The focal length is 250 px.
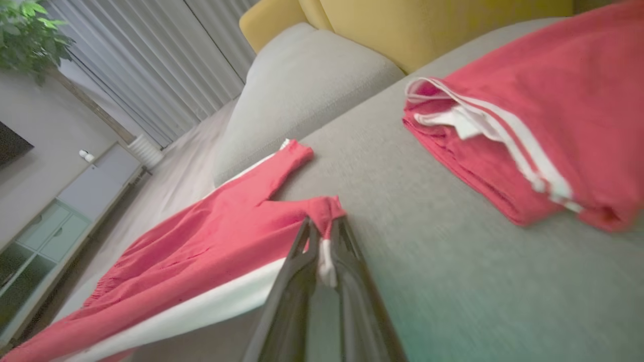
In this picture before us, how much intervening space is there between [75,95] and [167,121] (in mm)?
1058

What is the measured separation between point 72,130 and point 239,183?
11.444 feet

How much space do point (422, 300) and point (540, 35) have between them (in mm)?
249

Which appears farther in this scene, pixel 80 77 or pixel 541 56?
pixel 80 77

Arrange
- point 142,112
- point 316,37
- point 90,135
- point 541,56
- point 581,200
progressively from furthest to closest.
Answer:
1. point 142,112
2. point 90,135
3. point 316,37
4. point 541,56
5. point 581,200

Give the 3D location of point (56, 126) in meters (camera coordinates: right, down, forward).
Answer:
(-2.724, -0.769, 2.403)

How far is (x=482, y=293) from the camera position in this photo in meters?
0.14

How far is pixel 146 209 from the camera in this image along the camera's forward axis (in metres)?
2.10

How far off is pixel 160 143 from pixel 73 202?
79.77 inches

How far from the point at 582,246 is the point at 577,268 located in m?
0.01

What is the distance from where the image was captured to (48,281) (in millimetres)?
1619

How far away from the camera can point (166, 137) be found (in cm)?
373.6

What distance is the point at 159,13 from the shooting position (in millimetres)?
2816

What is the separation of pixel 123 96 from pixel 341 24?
3.61m

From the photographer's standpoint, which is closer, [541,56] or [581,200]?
[581,200]

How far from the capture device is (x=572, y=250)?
12.8 centimetres

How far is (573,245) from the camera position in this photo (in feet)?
0.42

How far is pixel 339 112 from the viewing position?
56.8cm

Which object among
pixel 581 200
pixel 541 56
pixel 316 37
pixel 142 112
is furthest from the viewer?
pixel 142 112

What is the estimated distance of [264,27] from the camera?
2.40m

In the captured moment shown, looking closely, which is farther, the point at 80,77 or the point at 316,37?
the point at 80,77

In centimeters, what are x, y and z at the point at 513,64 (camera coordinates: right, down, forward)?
(16.3, -11.7, 20.3)

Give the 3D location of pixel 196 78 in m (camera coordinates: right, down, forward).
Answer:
(-1.714, -1.683, 3.334)
